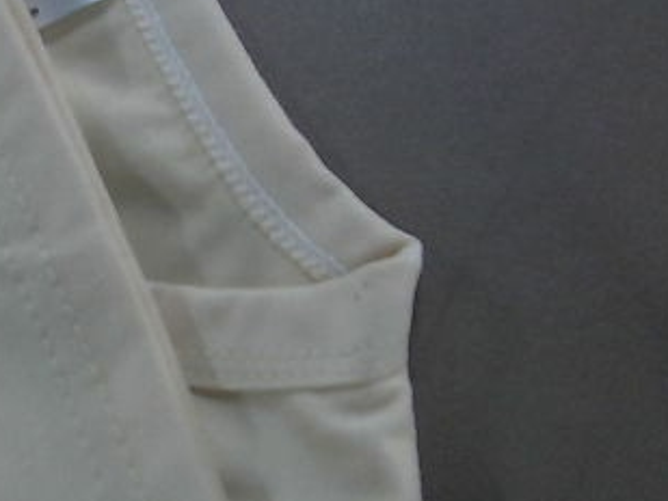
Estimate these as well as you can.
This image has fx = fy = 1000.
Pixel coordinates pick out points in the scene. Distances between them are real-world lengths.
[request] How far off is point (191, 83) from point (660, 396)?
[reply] Estimated: 98 millimeters.
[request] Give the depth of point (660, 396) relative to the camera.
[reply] I'd say 172 millimeters.
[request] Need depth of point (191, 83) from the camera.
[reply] Somewhere near 185 millimeters.
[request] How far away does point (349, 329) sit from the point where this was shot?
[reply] It's 168 millimeters away.
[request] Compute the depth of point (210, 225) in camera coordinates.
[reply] Estimated at 179 millimeters.
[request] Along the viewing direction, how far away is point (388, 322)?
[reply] Point (388, 322) sits about 168 millimeters away.
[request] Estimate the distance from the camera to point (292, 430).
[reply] Around 166 millimeters.
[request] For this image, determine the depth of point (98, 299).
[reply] Around 170 millimeters.
